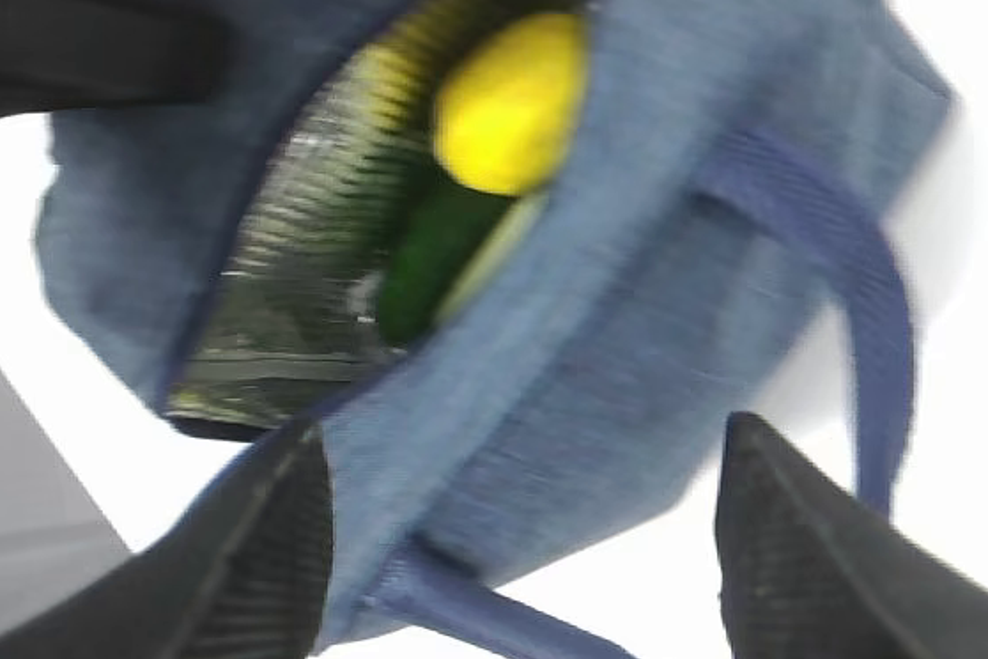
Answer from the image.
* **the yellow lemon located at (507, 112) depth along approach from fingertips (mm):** 184
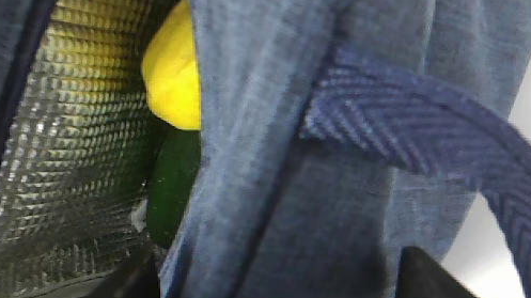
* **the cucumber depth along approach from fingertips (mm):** 160
